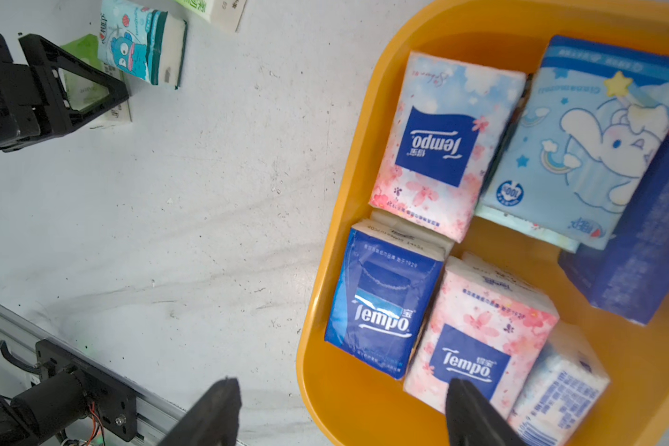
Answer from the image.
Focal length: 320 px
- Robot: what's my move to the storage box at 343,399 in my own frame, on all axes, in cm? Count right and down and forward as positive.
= (-0.1, +11.0, +7.7)
